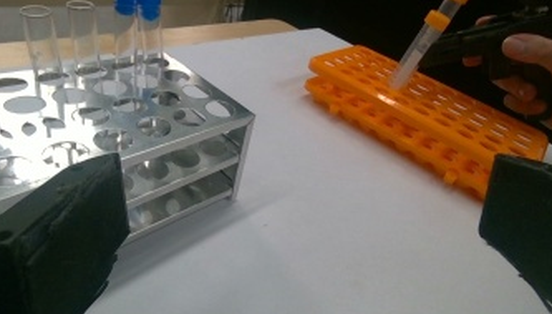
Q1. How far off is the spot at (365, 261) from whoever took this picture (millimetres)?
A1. 255 mm

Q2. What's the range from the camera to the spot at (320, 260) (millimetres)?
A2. 246 mm

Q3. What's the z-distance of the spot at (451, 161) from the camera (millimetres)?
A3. 348 mm

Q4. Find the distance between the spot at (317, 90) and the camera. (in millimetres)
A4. 412 mm

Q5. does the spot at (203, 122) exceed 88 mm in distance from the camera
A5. yep

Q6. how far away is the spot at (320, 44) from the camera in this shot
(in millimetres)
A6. 604 mm

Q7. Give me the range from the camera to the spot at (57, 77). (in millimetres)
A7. 210 mm

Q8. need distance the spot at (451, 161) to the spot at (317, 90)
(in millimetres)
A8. 159 mm

